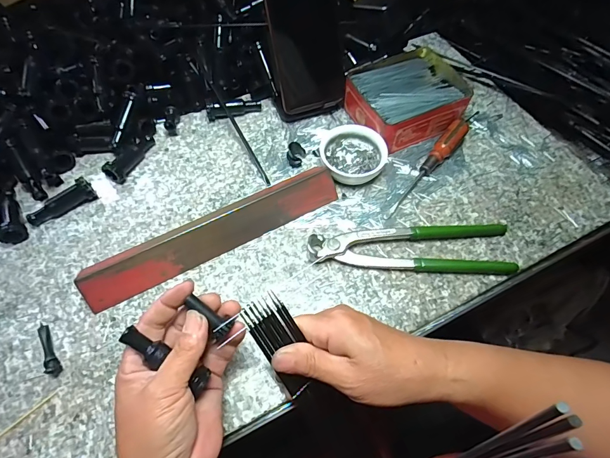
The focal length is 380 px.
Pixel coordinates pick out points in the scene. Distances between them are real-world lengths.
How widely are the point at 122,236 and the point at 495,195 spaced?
1.317ft

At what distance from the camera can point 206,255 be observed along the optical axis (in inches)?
14.58

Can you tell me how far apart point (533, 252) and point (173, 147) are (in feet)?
1.35

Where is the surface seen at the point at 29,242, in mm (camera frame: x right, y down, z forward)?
(-279, 14, 381)

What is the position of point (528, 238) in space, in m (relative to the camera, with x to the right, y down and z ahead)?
(0.230, 0.010, 0.387)

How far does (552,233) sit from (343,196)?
220 mm

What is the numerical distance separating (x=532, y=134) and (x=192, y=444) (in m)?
0.49

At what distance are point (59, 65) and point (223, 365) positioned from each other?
38.4cm

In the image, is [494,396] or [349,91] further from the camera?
[349,91]

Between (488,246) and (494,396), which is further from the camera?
(488,246)

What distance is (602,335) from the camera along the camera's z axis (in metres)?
1.06

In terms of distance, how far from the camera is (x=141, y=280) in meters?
0.35

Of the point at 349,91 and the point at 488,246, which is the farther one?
the point at 349,91

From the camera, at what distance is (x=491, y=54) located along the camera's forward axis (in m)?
0.53

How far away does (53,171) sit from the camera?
0.41m

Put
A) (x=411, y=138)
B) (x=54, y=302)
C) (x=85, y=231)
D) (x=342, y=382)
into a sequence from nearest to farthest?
(x=342, y=382) → (x=54, y=302) → (x=85, y=231) → (x=411, y=138)

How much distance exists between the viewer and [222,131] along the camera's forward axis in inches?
18.12

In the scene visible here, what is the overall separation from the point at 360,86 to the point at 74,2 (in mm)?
391

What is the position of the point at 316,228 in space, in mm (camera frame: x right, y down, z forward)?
(12, 0, 389)

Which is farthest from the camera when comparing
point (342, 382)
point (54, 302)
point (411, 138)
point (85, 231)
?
point (411, 138)

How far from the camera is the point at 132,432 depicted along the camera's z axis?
0.750 feet

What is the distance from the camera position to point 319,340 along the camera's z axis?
270 mm

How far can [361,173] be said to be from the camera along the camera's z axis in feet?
1.34
